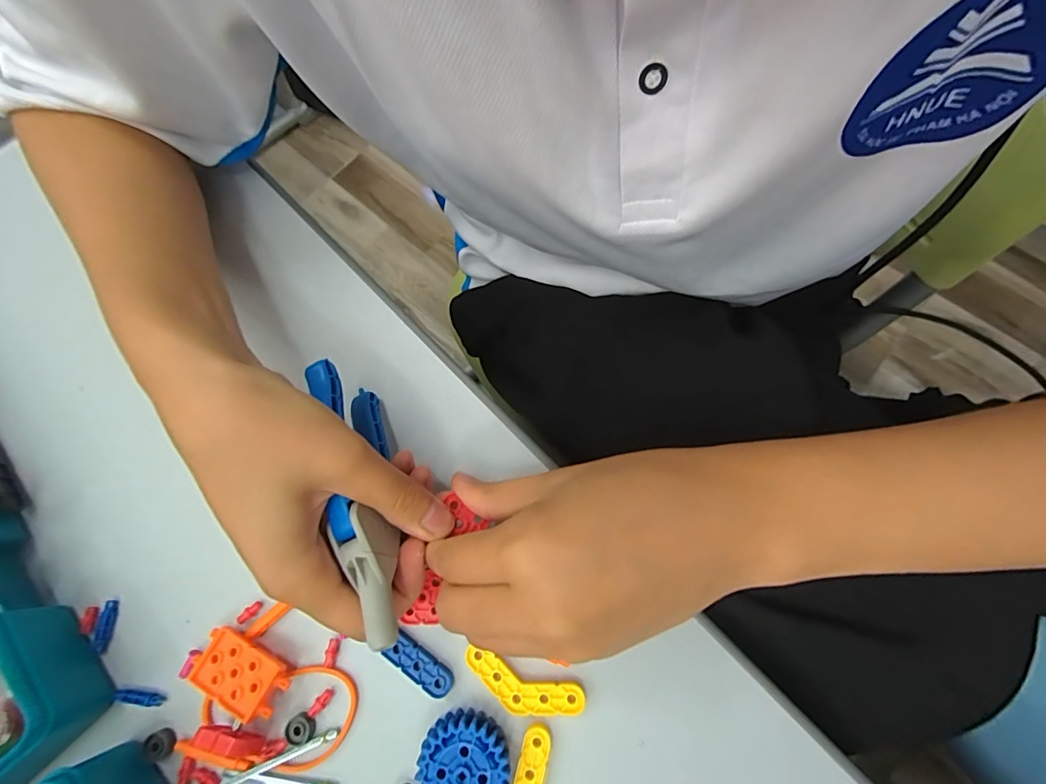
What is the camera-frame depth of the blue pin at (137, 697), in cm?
22.8
